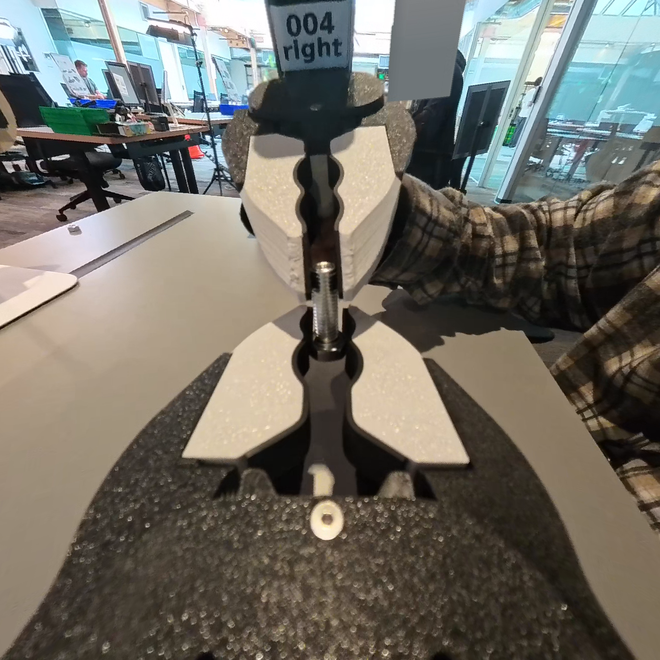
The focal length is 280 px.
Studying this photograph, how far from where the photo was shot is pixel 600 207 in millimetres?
280

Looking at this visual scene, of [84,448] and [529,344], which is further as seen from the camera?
[529,344]

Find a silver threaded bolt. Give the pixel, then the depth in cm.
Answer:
[323, 310], 10.4 cm

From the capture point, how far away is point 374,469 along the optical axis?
71mm

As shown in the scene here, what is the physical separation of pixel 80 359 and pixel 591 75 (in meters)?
4.34

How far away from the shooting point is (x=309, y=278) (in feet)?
0.32

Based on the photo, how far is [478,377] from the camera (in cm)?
27.0

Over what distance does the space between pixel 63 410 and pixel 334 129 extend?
283mm

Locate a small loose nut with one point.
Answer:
[73,228]

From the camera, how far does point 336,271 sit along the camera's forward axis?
0.10m

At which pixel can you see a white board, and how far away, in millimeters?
[32,289], 342 millimeters

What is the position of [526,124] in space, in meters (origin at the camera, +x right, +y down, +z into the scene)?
(2.352, -2.459, 3.315)

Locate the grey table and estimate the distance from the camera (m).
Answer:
(143,339), 0.288 m

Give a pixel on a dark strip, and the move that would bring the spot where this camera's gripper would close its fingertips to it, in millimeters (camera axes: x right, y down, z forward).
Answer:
[138,241], offset (-332, -144, 337)

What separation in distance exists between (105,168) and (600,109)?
14.713 ft

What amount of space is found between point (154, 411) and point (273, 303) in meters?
0.18

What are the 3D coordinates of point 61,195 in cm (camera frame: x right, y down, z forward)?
(-297.4, -149.6, 307.0)

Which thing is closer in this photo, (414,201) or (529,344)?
(414,201)

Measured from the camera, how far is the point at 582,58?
268.0 centimetres

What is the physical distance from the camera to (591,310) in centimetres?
30.3

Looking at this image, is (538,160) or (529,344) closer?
(529,344)

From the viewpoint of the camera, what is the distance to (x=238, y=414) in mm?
73
